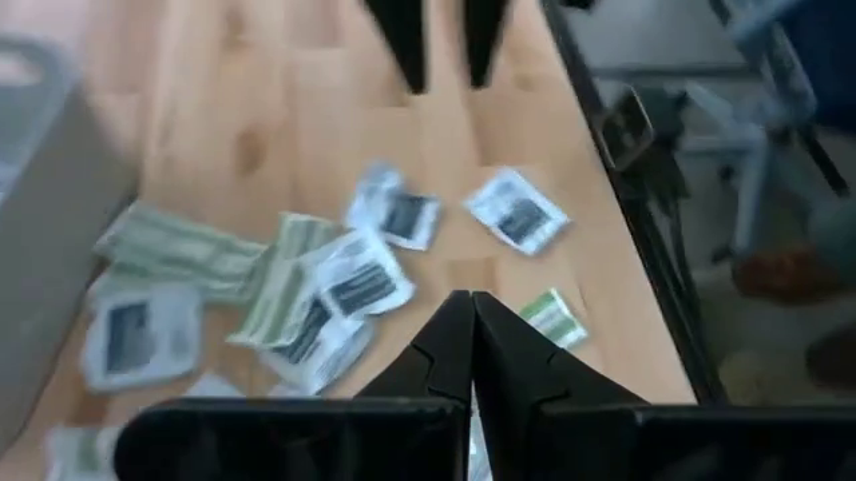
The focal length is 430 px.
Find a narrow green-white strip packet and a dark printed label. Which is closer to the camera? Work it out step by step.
Narrow green-white strip packet: at (549, 314), depth ≈ 26.4 cm
Dark printed label: at (527, 218), depth ≈ 29.3 cm
Depths: 26.4 < 29.3
Closer to the camera: narrow green-white strip packet
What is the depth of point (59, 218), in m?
0.22
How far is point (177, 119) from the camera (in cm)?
29.1
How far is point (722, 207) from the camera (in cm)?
128.9
